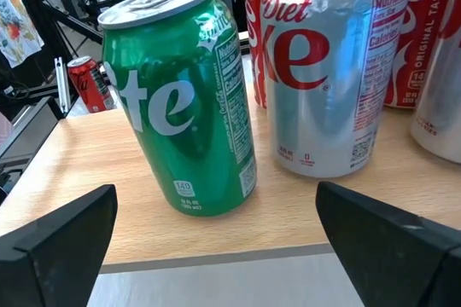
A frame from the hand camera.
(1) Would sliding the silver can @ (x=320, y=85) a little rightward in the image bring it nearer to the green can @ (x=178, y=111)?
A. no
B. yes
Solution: A
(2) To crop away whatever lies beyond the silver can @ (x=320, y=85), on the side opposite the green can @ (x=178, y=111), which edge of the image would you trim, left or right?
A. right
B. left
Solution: A
